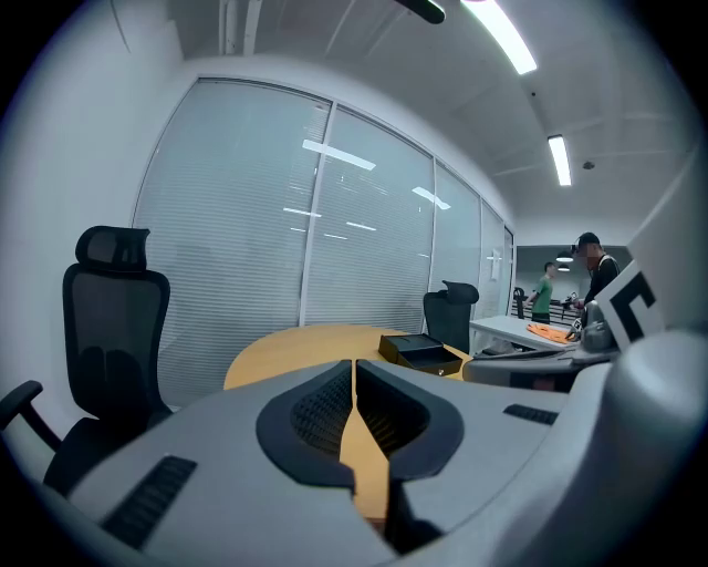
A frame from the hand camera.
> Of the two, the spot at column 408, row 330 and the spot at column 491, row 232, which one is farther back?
the spot at column 491, row 232
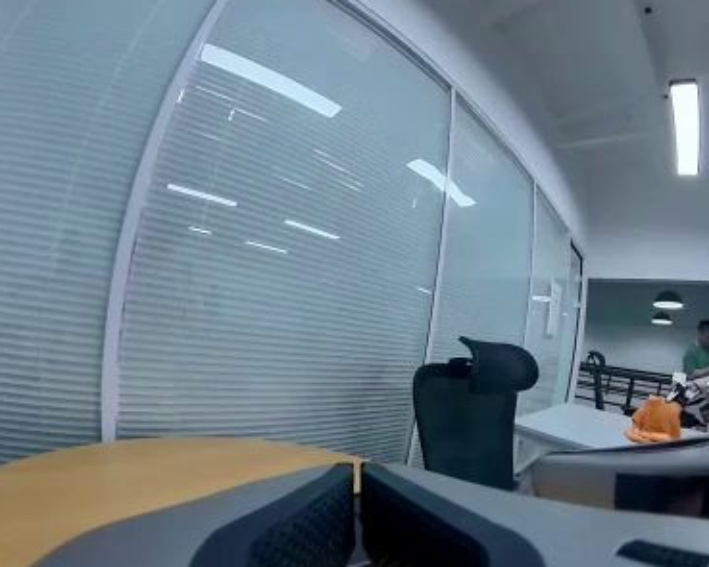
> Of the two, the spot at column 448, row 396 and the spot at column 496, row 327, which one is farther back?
the spot at column 496, row 327
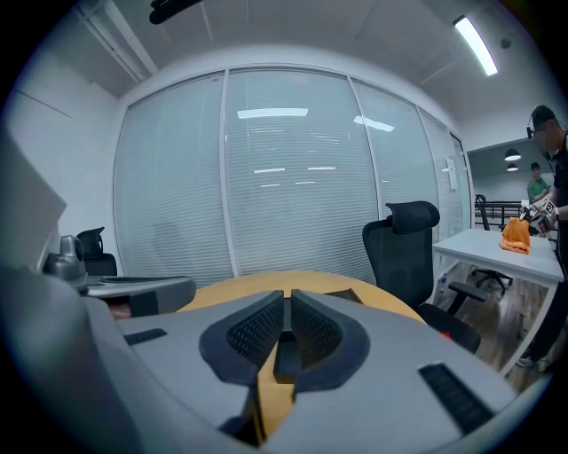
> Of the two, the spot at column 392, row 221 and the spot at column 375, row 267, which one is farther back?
the spot at column 375, row 267
